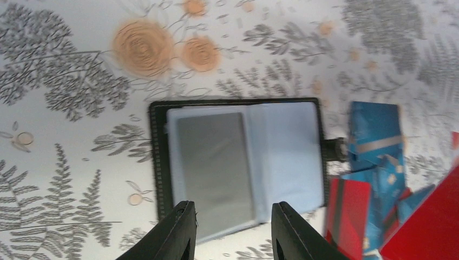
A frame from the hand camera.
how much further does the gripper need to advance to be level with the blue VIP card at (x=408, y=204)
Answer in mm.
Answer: 147 mm
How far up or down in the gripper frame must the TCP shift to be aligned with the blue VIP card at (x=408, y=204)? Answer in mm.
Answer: 129 mm down
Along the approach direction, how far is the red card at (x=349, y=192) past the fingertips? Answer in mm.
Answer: 117 mm
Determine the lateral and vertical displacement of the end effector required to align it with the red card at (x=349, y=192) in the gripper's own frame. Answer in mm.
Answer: 118 mm right; 86 mm down
